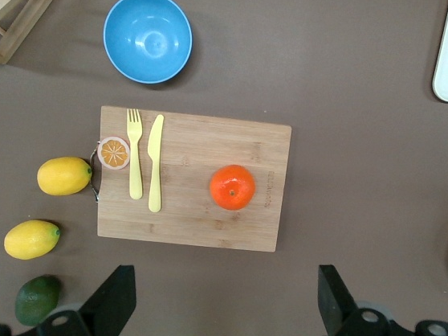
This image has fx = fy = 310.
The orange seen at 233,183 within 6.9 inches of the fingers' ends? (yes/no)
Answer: No
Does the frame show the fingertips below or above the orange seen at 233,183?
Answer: Below
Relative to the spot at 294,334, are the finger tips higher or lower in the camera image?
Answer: Higher
